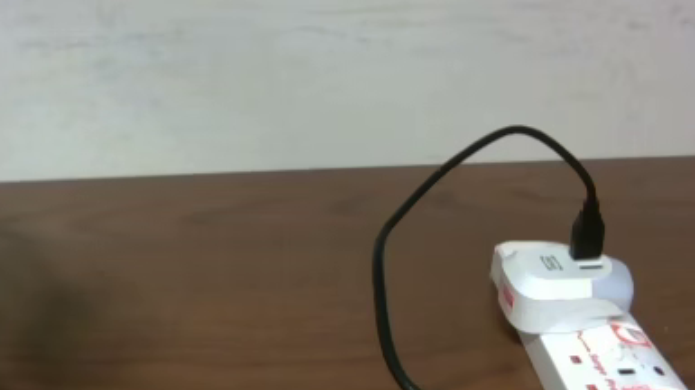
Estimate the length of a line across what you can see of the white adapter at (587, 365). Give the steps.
True size ≈ 6.3 cm
Edge pixels: (543, 389), (645, 335)
Apparent size = √((645 − 543)² + (389 − 335)²) = 115 px
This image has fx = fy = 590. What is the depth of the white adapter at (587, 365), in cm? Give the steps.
Distance = focal length × true size ÷ apparent size = 590 × 6.3 ÷ 115 = 32.3 cm
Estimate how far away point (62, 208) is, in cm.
56.8
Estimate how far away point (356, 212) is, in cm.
52.4
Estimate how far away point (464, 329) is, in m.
0.374
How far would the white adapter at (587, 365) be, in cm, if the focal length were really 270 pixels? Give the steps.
Distance = focal length × true size ÷ apparent size = 270 × 6.3 ÷ 115 = 14.8 cm
